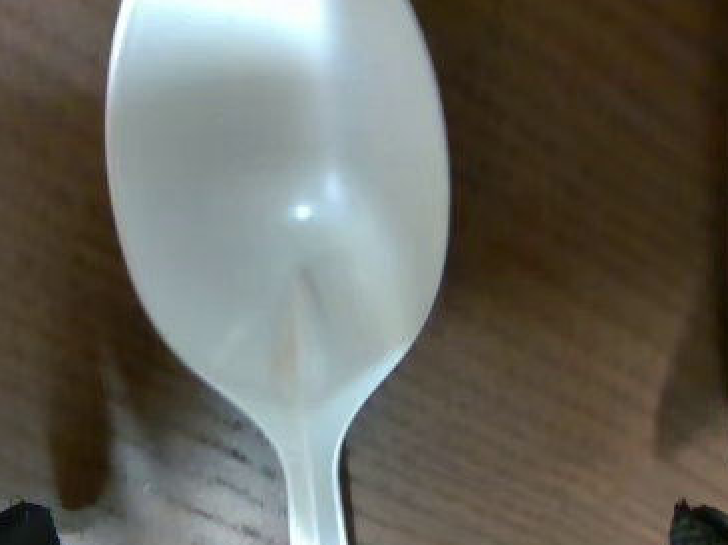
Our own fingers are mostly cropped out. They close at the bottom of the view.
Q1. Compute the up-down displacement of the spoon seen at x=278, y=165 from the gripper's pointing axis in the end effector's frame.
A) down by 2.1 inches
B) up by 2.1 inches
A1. B) up by 2.1 inches

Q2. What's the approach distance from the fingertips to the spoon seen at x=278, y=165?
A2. 0.3 inches

